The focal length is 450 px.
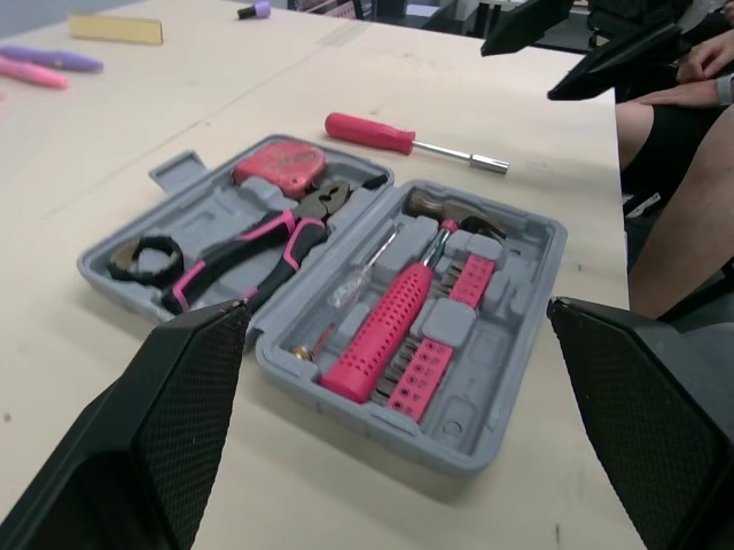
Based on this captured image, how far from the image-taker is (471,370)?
8.30 inches

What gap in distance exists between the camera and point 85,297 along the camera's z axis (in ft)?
0.813

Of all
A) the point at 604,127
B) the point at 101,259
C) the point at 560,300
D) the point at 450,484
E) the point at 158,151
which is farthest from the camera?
the point at 604,127

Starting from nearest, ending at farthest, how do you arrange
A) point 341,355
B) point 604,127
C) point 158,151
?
point 341,355 < point 158,151 < point 604,127

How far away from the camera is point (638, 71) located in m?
0.288

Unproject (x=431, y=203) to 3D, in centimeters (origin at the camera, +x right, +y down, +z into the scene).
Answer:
(4.5, -5.0, 31.3)

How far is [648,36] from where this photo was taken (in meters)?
0.275

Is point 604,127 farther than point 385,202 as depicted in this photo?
Yes

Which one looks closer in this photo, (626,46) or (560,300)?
(560,300)

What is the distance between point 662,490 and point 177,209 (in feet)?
0.963

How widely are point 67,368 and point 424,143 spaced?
1.037 feet

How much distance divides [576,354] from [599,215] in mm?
273

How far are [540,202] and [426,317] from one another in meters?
0.166

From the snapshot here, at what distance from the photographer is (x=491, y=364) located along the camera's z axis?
21.3 cm

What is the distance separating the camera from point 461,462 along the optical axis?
16.9 cm

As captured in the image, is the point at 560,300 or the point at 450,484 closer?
the point at 560,300

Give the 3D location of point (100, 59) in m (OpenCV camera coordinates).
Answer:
(-0.341, -0.276, 0.566)

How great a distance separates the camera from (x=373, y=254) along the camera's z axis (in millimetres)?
269

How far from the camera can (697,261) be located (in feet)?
2.710

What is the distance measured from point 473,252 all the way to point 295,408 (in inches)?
5.53

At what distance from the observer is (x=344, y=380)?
0.195m

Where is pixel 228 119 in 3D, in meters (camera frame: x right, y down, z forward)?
(-0.135, -0.151, 0.434)

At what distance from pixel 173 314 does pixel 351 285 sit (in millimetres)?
93
